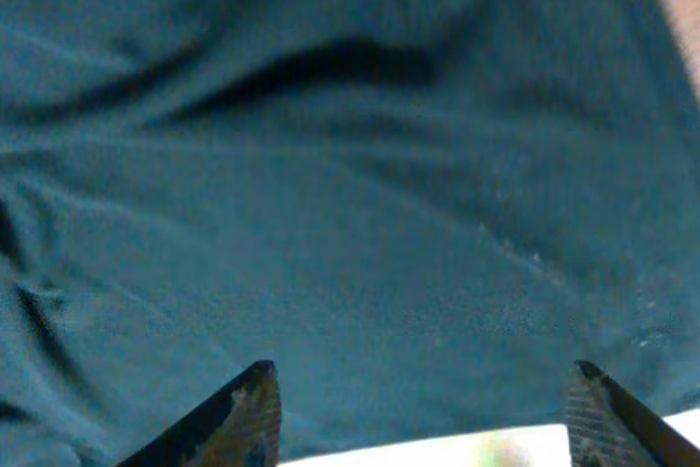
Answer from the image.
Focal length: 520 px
Looking at this frame, should the TCP go left to align with the black cloth @ (315, 149)? Answer in JSON.
Answer:
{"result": true}
Find the distance between the black cloth @ (315, 149) and the camera. Use meters. Answer in JSON.
Answer:
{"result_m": 0.217}
How far above or below the gripper's pointing line does the black cloth @ (315, 149) sit in the in-hand camera in meters? Answer in JSON. Count up as positive.
Answer:
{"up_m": 0.005}
